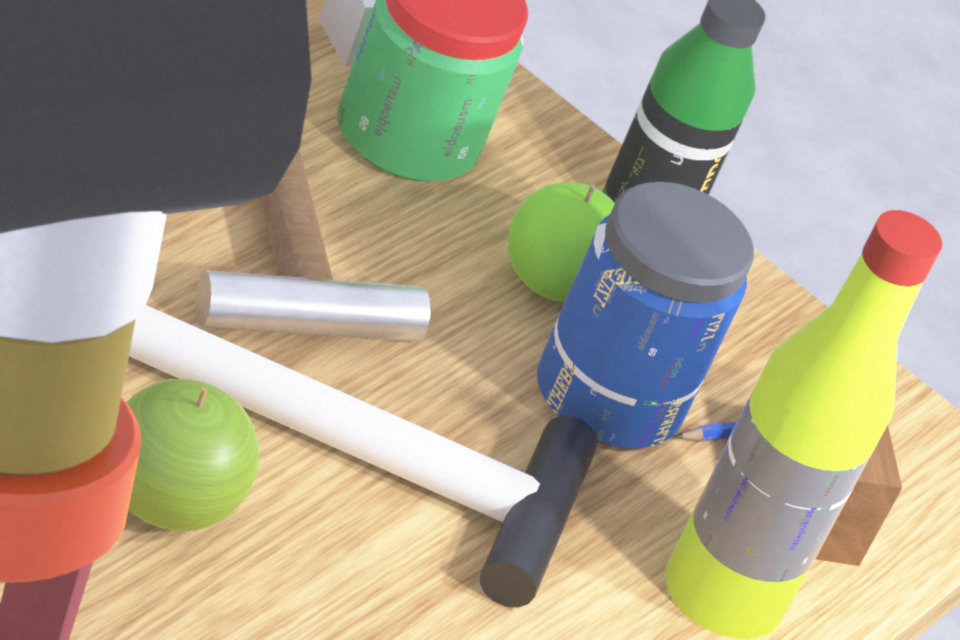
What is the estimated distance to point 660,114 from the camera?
171.0 cm

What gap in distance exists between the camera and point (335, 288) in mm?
1625

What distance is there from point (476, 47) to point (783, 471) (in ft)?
0.999

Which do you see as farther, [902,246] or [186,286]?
[186,286]

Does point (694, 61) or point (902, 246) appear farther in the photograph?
point (694, 61)

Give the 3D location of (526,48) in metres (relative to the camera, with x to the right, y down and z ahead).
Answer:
(0.041, -0.238, 2.972)

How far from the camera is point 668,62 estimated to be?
1703 millimetres

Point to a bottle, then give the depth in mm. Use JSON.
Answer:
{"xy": [801, 443], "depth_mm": 1491}

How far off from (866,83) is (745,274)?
153.1 cm

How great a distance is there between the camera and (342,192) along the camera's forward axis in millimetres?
1721

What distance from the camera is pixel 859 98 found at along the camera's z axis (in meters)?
3.069

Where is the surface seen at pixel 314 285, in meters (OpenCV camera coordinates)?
(-0.079, -0.016, 1.622)

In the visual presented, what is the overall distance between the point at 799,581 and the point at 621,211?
0.191 m

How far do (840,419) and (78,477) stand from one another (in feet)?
1.922

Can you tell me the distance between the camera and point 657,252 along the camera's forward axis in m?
1.575

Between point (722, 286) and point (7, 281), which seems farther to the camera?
point (722, 286)

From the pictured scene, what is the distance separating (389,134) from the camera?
1.721 meters

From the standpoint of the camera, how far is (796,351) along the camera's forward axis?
1487 millimetres
